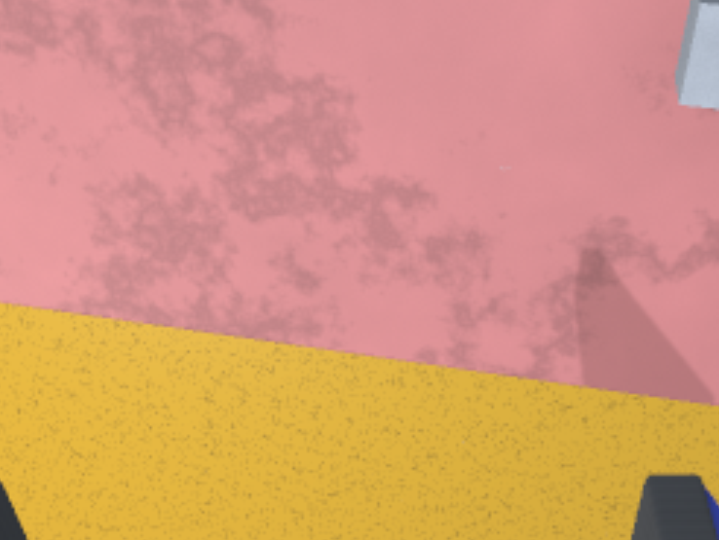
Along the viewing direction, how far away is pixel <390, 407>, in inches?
47.7 in
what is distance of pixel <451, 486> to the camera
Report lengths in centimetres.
124.8 cm
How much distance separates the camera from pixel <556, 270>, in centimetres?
38.7 cm
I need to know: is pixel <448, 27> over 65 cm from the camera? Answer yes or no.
no
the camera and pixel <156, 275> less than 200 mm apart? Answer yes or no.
no
